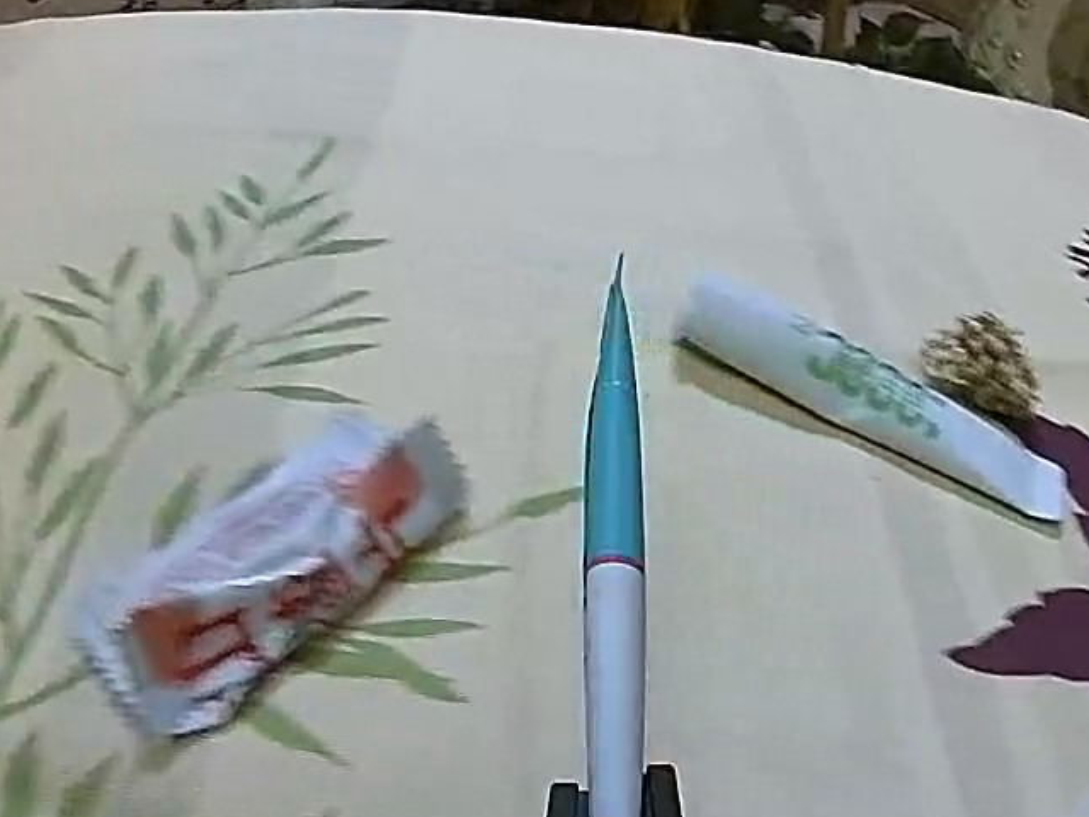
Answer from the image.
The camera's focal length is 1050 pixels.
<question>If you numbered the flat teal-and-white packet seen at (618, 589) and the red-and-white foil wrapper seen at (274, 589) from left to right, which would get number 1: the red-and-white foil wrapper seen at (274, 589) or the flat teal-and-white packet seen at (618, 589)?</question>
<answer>the red-and-white foil wrapper</answer>
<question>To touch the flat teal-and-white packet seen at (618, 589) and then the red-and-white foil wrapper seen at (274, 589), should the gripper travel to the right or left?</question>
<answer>left</answer>
